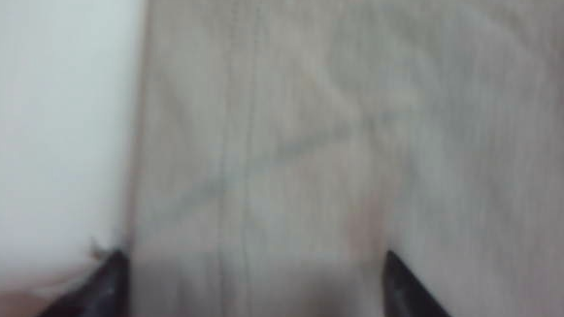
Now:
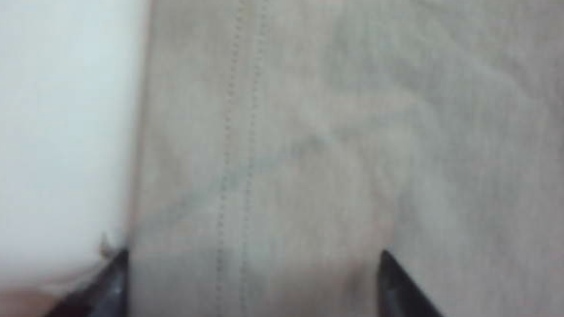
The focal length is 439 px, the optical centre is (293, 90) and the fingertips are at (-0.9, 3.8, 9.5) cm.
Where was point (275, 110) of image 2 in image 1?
[276, 59]
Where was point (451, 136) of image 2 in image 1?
[450, 90]
